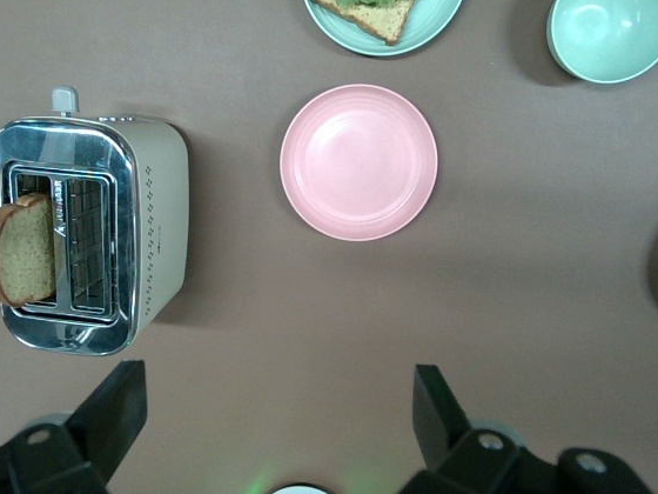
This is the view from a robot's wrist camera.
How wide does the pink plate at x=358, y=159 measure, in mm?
Something like 202 millimeters.

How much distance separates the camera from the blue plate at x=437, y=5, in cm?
The blue plate at x=437, y=5 sits about 54.3 centimeters away.

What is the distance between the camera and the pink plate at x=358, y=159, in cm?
Its depth is about 59.7 centimeters.

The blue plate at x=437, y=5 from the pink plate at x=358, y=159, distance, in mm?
It comes to 207 millimeters.

